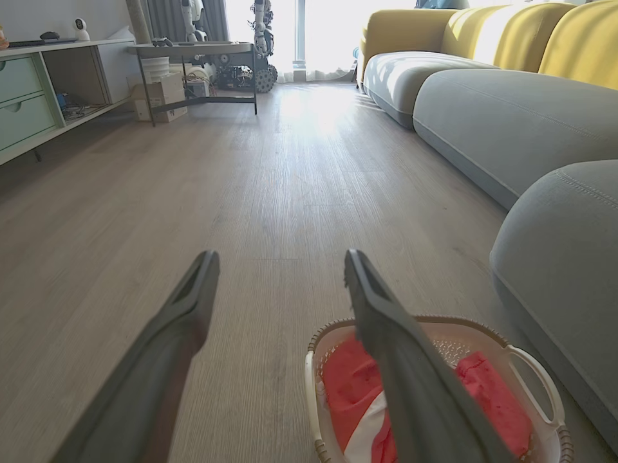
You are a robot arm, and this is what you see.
The spot at (244, 426) lies at roughly 20 inches from the camera.
From the viewpoint of this photo, the spot at (6, 332) is 25 inches away.
With the spot at (306, 311) set to zero depth, the spot at (263, 269) sits at 5 inches.
From the lens, the spot at (510, 120) is about 39 inches away.
Of the spot at (279, 120) and the spot at (344, 220), the one farther from the camera is the spot at (279, 120).
The direct distance between the spot at (306, 311) and the spot at (6, 332) works out to 26 inches.
